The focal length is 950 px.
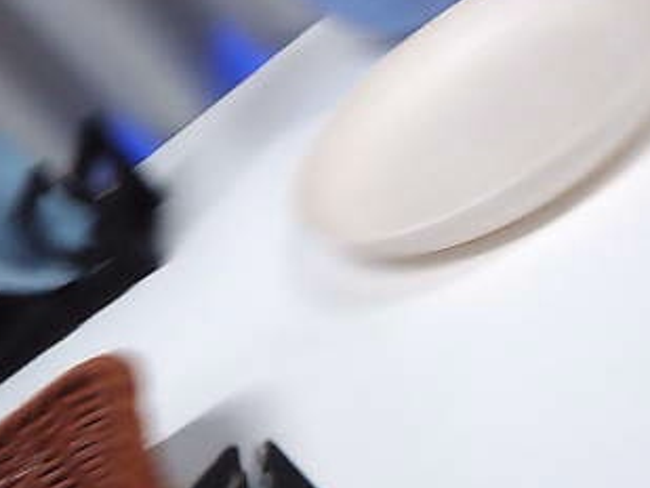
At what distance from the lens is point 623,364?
0.295 m

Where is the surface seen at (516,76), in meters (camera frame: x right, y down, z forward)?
(0.091, -0.080, 0.466)

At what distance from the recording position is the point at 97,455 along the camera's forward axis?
13.59 inches

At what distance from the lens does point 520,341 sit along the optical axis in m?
0.330

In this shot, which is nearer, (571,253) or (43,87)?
(571,253)

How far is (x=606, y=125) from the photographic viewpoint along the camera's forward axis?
0.351 meters

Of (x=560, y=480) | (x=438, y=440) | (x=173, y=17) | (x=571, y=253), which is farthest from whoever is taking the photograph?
(x=173, y=17)

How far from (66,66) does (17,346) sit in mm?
264

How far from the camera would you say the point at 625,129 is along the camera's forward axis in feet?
1.168

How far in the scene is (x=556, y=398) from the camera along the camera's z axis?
301mm

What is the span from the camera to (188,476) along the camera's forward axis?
15.60 inches

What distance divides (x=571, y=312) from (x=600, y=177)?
71 millimetres

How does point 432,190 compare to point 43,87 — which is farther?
point 43,87

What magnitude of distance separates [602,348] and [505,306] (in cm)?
5.1

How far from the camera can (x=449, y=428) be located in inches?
12.57

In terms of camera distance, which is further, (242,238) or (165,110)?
(165,110)

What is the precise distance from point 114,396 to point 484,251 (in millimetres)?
156

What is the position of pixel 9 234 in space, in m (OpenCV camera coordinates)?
(-0.209, -0.007, 0.615)

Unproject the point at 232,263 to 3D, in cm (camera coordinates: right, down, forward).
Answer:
(-5.2, 1.1, 53.1)

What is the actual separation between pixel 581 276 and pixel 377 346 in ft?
0.280

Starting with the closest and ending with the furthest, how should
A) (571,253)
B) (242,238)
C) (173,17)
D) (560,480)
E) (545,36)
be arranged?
(560,480) < (571,253) < (545,36) < (242,238) < (173,17)

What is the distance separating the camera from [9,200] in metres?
0.655

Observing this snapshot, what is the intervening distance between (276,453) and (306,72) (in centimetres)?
59.4
